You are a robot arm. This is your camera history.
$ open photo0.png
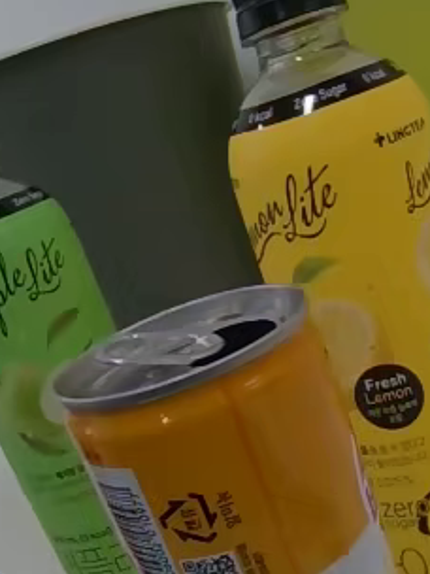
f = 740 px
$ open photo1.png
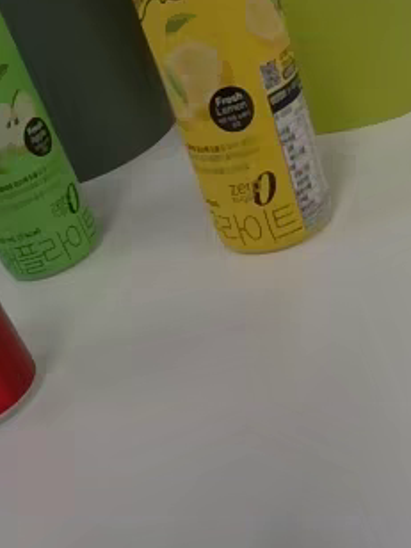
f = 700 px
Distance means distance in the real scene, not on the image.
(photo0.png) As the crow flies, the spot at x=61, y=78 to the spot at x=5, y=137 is 4 centimetres.
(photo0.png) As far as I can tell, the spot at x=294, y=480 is 13 centimetres from the camera.
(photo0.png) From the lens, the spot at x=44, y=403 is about 29 centimetres away.
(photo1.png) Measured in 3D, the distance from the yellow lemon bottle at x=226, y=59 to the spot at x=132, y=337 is 14 centimetres.
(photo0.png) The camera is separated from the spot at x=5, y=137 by 40 centimetres.
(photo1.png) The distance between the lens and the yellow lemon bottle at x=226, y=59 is 31 centimetres.
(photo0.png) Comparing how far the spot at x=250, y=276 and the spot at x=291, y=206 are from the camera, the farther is the spot at x=250, y=276.
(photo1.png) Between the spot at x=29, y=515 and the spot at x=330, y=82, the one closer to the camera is the spot at x=29, y=515.
